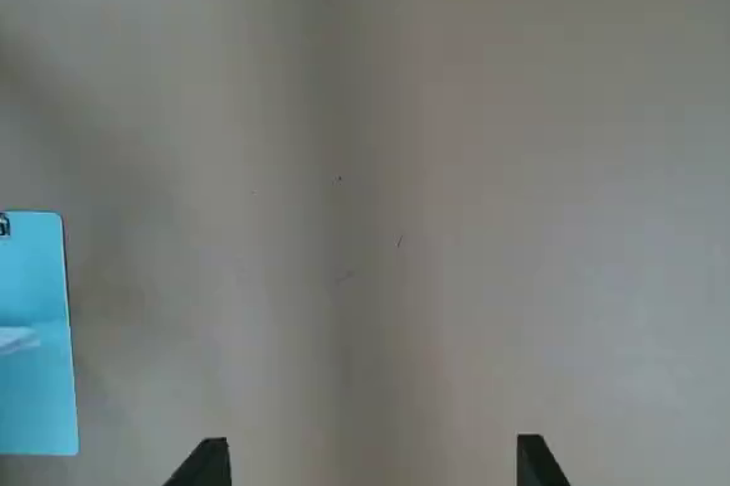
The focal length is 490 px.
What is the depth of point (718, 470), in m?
0.587
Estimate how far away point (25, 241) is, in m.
0.574
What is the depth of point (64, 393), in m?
0.597
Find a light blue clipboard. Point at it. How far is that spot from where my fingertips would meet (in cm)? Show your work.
Where the fingertips would meet: at (377, 438), depth ≈ 15.6 cm
Light blue clipboard: at (38, 385), depth ≈ 59.6 cm
Forward = object depth − fingertip depth = 59.6 − 15.6 = 44.0 cm
Right of the fingertips ≈ -44.3 cm
Down from the fingertips ≈ 9.1 cm
Total distance = √(forward² + right² + down²) = √(44.0² + (-44.3)² + 9.1²) = 63.1 cm
